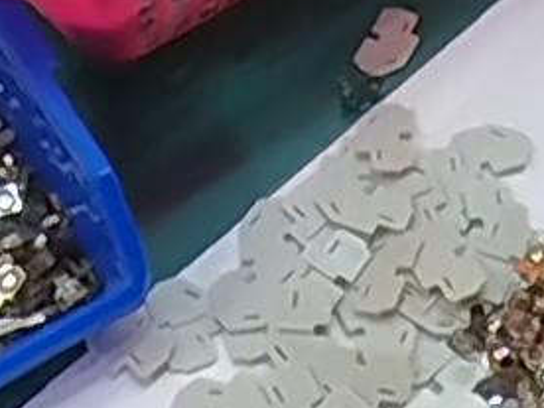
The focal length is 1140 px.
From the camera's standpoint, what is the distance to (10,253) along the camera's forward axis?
32.0 cm

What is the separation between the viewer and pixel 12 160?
0.33m

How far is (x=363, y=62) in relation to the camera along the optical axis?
0.37 m

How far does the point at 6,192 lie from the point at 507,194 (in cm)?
14.1

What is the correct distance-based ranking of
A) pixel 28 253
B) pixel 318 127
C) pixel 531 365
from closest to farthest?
1. pixel 531 365
2. pixel 28 253
3. pixel 318 127

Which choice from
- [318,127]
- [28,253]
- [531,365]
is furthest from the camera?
[318,127]

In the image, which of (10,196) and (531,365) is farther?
(10,196)

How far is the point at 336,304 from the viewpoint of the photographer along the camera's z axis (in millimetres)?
301

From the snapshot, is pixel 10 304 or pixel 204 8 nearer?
pixel 10 304

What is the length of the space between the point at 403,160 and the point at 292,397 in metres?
0.08

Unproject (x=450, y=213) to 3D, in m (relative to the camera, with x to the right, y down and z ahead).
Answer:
(0.049, 0.003, 0.312)

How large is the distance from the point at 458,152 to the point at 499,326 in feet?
0.18

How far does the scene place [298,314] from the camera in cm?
29.8

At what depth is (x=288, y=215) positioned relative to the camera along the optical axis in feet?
1.04

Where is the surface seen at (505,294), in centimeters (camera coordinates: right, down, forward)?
(6.1, 2.4, 29.6)

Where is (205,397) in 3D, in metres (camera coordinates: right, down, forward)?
(-0.017, 0.049, 0.293)

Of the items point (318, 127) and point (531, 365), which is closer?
point (531, 365)

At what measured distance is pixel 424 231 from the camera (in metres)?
0.31

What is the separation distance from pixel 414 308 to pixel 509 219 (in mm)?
38

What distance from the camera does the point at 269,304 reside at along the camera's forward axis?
0.987 ft

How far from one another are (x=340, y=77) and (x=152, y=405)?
12.7cm

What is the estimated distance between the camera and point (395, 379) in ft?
0.94

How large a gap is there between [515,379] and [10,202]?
0.485ft
